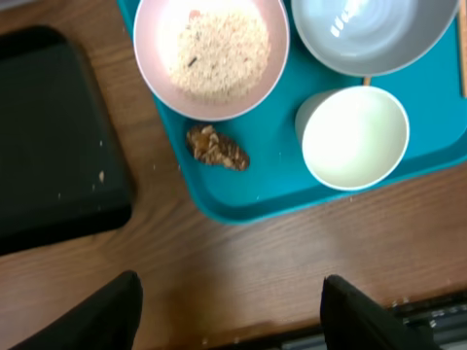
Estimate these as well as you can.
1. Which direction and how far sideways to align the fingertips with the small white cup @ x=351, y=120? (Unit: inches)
3.3 to the right
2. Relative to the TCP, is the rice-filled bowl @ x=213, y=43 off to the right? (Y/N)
N
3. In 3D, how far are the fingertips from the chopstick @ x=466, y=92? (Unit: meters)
0.317
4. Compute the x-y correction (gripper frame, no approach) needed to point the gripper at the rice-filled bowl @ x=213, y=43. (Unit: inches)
0.6 to the left, 2.2 up
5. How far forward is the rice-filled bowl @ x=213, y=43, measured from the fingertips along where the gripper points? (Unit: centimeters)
21.8
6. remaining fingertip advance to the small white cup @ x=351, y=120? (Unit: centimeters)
14.6
